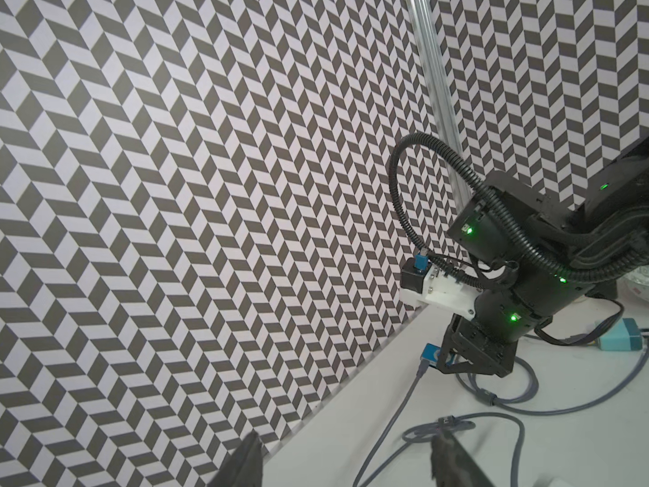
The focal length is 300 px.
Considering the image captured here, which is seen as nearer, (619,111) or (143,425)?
(143,425)

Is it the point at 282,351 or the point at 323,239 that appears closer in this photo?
the point at 282,351

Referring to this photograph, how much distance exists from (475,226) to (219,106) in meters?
0.393

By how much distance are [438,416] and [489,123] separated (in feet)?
1.842

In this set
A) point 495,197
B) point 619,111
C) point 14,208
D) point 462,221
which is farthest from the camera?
point 619,111

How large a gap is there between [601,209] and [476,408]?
330mm

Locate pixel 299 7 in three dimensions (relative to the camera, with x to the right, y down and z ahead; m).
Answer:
(-0.038, -0.362, 0.530)

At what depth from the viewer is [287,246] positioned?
0.537 m

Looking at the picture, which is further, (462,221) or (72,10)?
(72,10)

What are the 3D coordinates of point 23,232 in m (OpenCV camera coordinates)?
(-0.344, -0.010, 0.359)

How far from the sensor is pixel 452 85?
684 millimetres

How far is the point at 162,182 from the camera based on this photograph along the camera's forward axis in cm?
43.2

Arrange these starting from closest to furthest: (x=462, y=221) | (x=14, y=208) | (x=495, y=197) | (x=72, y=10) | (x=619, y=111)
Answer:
(x=495, y=197) < (x=462, y=221) < (x=14, y=208) < (x=72, y=10) < (x=619, y=111)

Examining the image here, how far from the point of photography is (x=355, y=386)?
0.559 meters

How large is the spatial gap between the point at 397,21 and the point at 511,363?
63.6 cm

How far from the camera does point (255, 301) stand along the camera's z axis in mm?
509

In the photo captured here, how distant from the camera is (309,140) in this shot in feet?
1.811

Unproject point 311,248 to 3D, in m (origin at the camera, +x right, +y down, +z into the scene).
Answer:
(-0.020, 0.012, 0.563)

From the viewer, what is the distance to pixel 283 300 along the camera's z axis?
53.6 centimetres

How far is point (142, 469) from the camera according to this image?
421 mm

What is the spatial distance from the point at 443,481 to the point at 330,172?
53.7cm

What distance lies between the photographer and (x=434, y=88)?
69.0 cm

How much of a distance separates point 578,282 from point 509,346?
0.384ft
